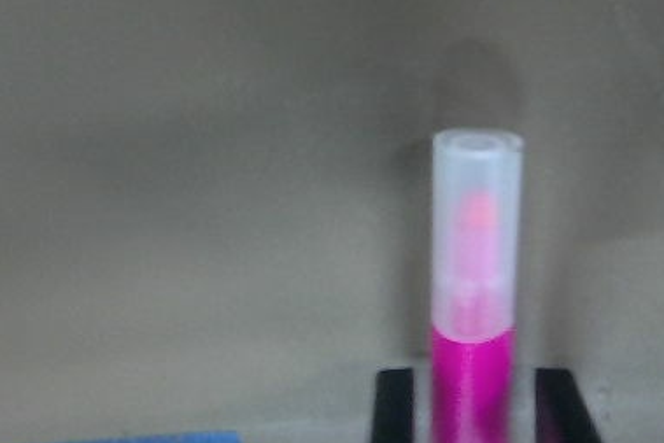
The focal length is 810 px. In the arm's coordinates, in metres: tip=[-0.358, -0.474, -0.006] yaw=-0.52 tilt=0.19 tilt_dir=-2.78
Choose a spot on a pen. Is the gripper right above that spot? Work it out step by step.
Pen: pixel (477, 163)
Going straight down, the gripper lands at: (472, 418)
Error right in the picture ≈ 0.001 m
Error up in the picture ≈ 0.054 m
Picture right, in the arm's axes = (cos(yaw), sin(yaw)) = (cos(-0.52), sin(-0.52)) = (0.868, -0.497)
Picture up, in the arm's axes = (-sin(yaw), cos(yaw)) = (0.497, 0.868)
Move = error right × picture right + error up × picture up = 0.001 × (0.868, -0.497) + 0.054 × (0.497, 0.868) = (0.028, 0.046) m
Goal = tip + move = (-0.358, -0.474) + (0.028, 0.046) = (-0.330, -0.428) m
Distance to move = √(0.028² + 0.046²) = 0.054 m
Lined up (within 0.02 m)? 0.054 ≥ 0.02, so no
